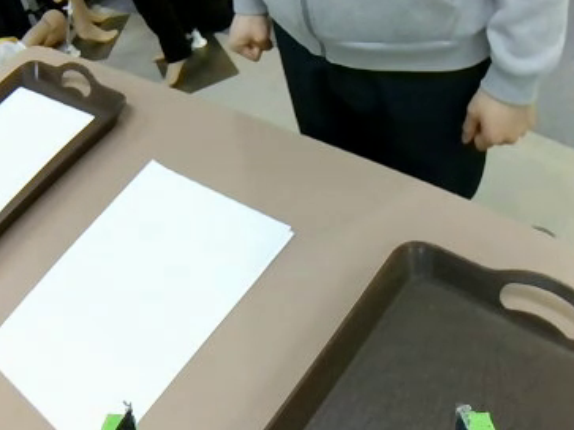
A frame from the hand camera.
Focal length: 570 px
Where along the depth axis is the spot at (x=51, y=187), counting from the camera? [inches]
27.1

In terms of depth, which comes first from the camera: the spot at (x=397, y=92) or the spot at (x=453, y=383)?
spot at (x=453, y=383)

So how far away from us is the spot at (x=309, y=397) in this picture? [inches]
17.5

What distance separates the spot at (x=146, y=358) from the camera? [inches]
20.2

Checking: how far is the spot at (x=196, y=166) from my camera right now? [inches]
25.9

